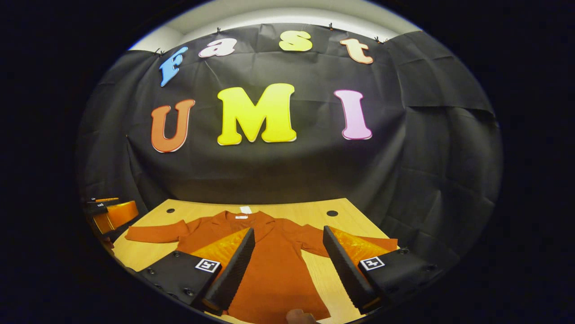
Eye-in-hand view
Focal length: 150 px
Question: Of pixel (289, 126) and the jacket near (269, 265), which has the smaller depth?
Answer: jacket near (269, 265)

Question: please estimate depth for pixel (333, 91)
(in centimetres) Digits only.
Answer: 63.9

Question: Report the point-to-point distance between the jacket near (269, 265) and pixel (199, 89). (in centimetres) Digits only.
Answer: 90.7

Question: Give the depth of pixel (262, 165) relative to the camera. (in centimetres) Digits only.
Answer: 64.2

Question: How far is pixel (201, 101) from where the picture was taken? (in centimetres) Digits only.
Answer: 56.6

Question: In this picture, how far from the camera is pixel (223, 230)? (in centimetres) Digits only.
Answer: 47.4

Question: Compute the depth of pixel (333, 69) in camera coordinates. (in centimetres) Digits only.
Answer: 62.7

